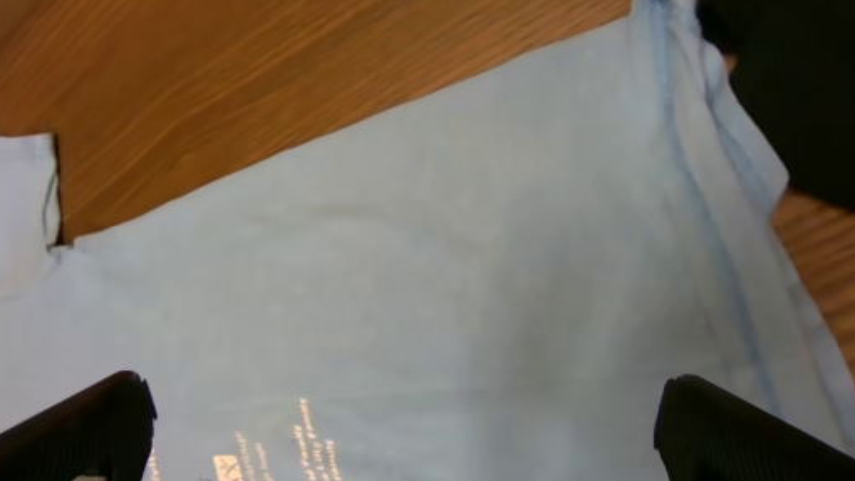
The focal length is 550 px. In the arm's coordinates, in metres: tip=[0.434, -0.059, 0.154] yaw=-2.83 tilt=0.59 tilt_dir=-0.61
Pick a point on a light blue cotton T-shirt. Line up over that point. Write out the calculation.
Light blue cotton T-shirt: at (406, 314)
Where the gripper would land: (542, 293)
Error right in the image ≈ -0.066 m
Error up in the image ≈ -0.015 m
Image right, in the arm's axes = (cos(yaw), sin(yaw)) = (cos(-2.83), sin(-2.83)) = (-0.952, -0.307)
Image up, in the arm's axes = (-sin(yaw), cos(yaw)) = (0.307, -0.952)
Move = error right × image right + error up × image up = -0.066 × (-0.952, -0.307) + (-0.015) × (0.307, -0.952) = (0.058, 0.035) m
New position = tip + move = (0.434, -0.059) + (0.058, 0.035) = (0.492, -0.024) m
Distance to move = √(0.058² + 0.035²) = 0.068 m
Lined up before moving (within 0.02 m)? 0.068 ≥ 0.02, so no
